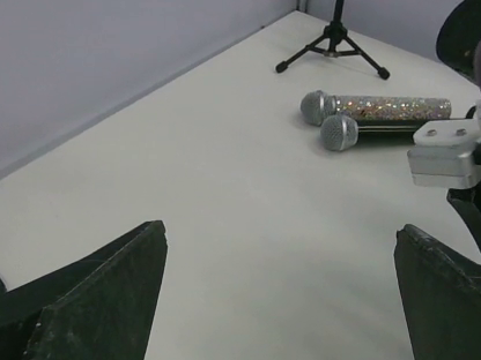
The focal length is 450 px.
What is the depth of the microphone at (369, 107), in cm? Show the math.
True size ≈ 23.1 cm
Edge pixels: (300, 107), (450, 107)
Size in pixels = 450 − 300 = 150 px
Depth = focal length × true size / size in pixels = 450 × 23.1 / 150 = 69.3 cm
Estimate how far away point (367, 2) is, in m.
0.921
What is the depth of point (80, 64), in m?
0.636
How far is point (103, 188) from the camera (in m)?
0.569
